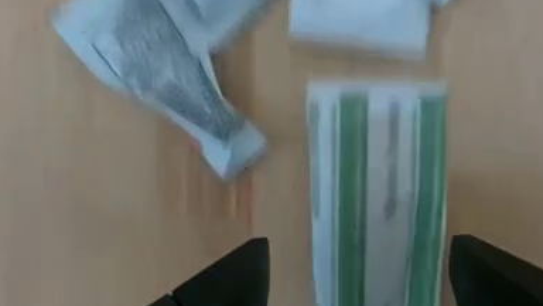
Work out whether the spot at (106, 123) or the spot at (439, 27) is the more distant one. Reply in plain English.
Seen from the camera, of the spot at (106, 123) and the spot at (439, 27) the further one is the spot at (106, 123).

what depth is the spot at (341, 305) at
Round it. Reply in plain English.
The spot at (341, 305) has a depth from the camera of 12 cm.

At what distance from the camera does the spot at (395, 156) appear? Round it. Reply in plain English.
The distance from the camera to the spot at (395, 156) is 12 cm.

